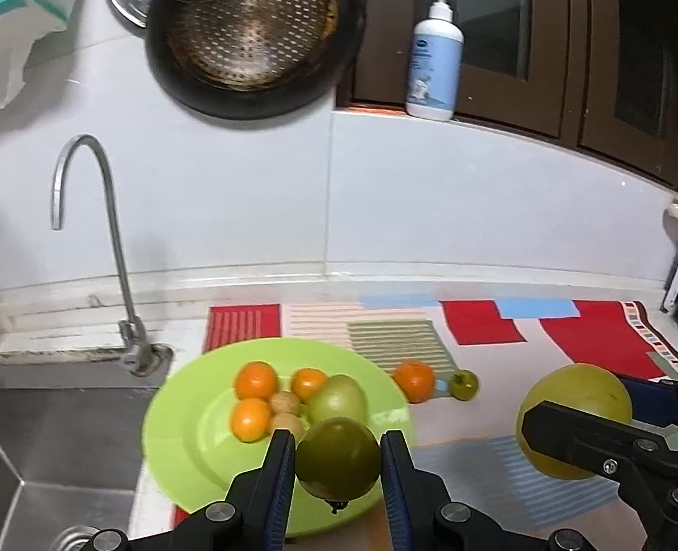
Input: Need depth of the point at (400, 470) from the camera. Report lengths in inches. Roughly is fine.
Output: 3in
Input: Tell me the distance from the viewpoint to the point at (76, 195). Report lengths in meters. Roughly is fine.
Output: 0.38m
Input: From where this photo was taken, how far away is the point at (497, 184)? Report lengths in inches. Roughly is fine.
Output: 18in
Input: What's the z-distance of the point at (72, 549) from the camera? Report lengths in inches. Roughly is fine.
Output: 7in
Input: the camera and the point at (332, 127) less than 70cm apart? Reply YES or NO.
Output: YES
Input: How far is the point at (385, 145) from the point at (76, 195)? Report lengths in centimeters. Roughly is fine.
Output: 38cm
